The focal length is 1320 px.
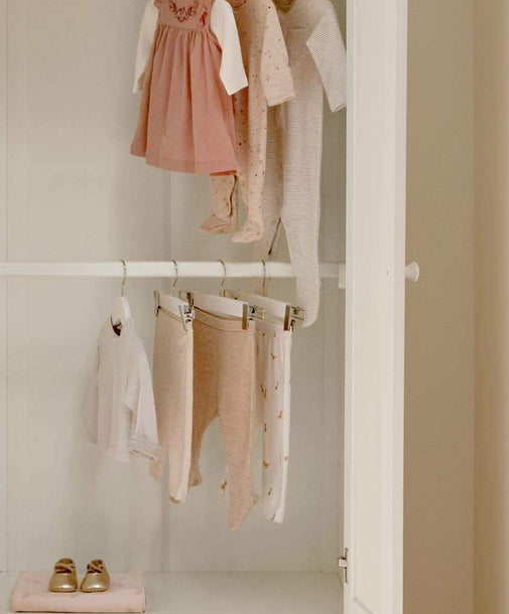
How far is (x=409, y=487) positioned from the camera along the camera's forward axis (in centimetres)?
295

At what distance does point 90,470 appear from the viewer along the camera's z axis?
9.46ft

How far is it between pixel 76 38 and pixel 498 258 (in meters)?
1.01

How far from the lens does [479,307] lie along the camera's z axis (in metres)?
2.90

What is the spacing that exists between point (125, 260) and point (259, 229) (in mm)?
404

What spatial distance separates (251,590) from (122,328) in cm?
62

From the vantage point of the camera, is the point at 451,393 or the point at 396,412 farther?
the point at 451,393

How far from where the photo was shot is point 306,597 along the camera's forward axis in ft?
8.91

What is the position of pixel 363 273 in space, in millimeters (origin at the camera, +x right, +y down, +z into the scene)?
(199, -62, 2442)

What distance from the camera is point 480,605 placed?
2.88 metres

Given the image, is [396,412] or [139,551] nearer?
[396,412]

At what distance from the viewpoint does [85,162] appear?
287 centimetres

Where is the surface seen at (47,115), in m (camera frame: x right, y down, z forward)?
(-0.45, -0.42, 2.86)

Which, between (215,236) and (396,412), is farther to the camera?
(215,236)

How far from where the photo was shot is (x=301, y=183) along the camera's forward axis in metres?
2.59

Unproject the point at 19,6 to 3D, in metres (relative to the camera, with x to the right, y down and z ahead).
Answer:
(-0.51, -0.65, 2.84)

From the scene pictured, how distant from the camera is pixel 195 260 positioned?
291 centimetres

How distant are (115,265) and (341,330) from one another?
583mm

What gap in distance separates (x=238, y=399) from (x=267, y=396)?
0.07m

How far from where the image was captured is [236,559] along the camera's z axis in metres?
2.93

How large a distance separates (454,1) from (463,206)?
446 mm
